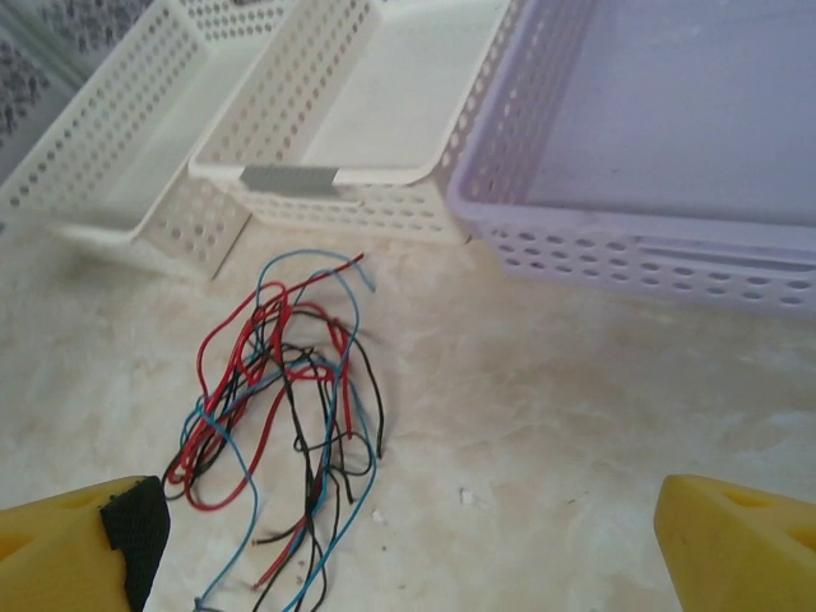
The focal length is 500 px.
Measured from the fingertips in the gripper frame, the white basket at <341, 133> lies 0.059 m to the left, 0.021 m up and 0.407 m forward.
The horizontal and vertical correction to target the lilac basket at <639, 156> is 0.148 m to the right and 0.023 m up.
The lilac basket at <639, 156> sits 0.318 m from the camera.
